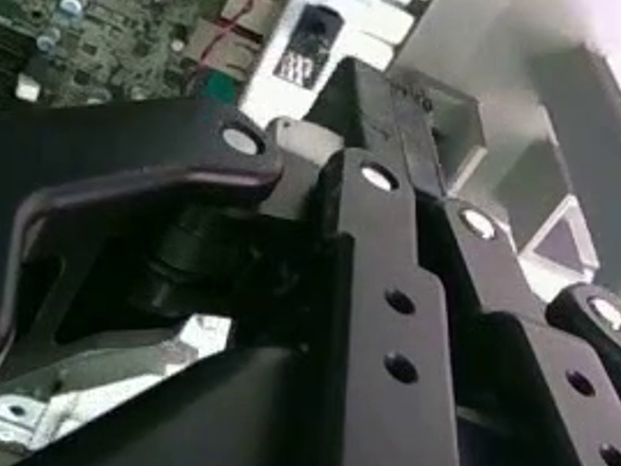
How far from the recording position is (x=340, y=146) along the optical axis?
140mm

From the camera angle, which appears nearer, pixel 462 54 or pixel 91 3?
pixel 91 3

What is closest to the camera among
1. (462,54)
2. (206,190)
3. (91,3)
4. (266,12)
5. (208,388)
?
(208,388)

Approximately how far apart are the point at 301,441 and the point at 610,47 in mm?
327

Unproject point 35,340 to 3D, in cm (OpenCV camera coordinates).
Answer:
(-2.9, 1.1, 9.9)

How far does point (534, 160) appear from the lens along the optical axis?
0.397 m

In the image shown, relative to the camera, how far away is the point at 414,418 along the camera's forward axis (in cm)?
8.1

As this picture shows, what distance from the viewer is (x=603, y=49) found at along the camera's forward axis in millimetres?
370

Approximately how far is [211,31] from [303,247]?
0.747 feet

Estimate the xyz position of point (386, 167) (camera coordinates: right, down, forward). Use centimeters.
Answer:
(1.1, -0.9, 12.8)

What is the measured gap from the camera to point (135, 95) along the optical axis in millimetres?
375

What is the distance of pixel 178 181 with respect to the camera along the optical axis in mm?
103

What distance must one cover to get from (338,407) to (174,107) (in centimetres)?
5.1

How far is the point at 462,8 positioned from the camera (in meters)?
0.362

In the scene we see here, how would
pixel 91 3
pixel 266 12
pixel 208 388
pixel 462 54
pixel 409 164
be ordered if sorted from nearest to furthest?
pixel 208 388, pixel 409 164, pixel 266 12, pixel 91 3, pixel 462 54

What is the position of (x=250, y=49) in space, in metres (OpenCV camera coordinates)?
(-0.022, -0.067, 0.328)

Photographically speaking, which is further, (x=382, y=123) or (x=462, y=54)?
(x=462, y=54)

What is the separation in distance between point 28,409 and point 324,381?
214 millimetres

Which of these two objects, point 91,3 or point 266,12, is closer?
point 266,12

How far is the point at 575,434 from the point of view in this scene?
88 mm

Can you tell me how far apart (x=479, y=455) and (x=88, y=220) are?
0.151 ft

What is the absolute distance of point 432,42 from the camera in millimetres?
372
